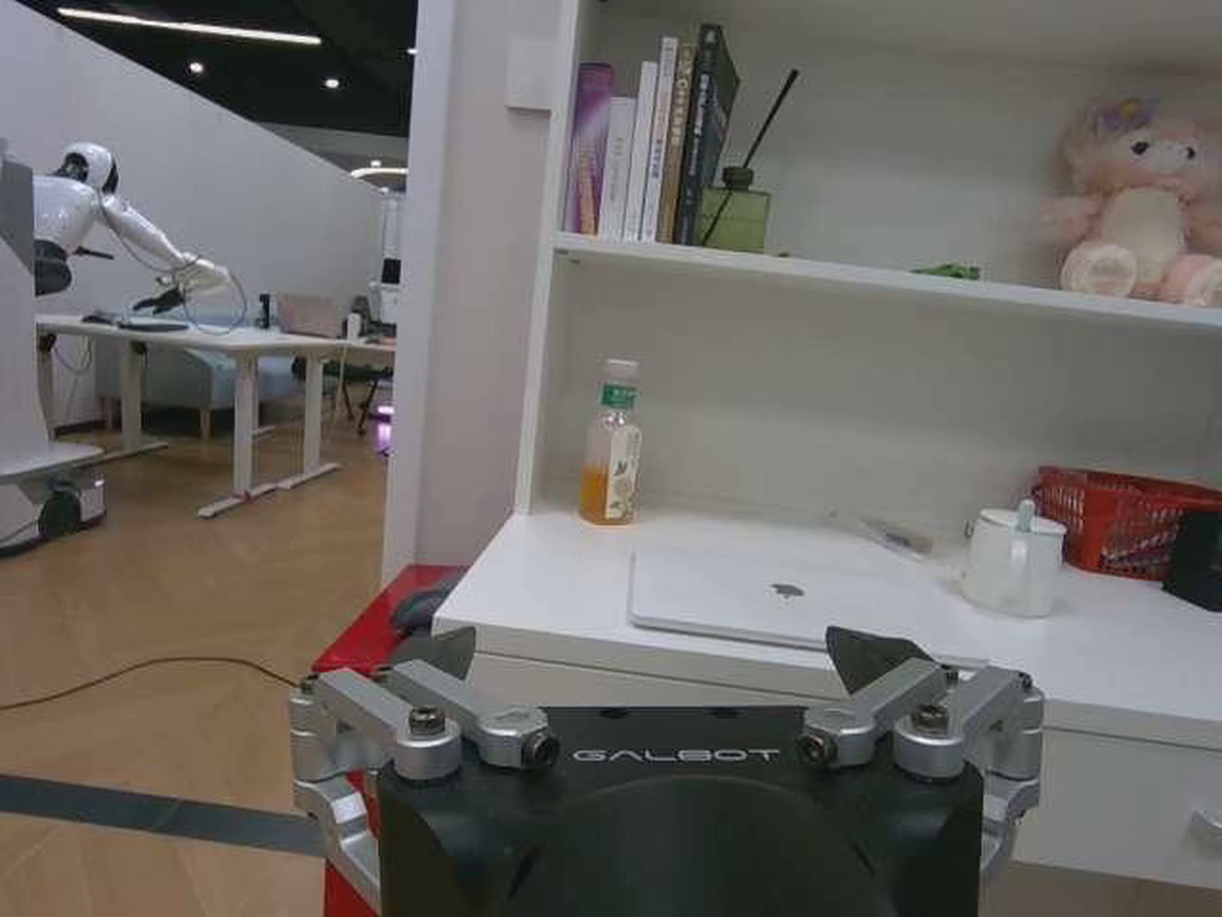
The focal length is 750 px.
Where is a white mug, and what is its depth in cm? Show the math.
Position in the image: (1011, 558)
Edge pixels: (1001, 613), (1029, 501)
Span in pixels = √((1029 - 1001)² + (613 - 501)²) = 115 px
Physical span ≈ 12.1 cm
Distance = focal length × physical span / span in pixels = 750 × 12.1 / 115 = 78.9 cm
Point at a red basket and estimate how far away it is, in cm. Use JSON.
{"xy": [1125, 518], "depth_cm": 95.4}
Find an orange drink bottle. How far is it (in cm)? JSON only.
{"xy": [608, 446], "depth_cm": 92.0}
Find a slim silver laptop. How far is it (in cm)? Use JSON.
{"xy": [781, 598], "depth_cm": 71.2}
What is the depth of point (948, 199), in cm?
106.5
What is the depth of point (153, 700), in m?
1.777
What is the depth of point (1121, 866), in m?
0.615
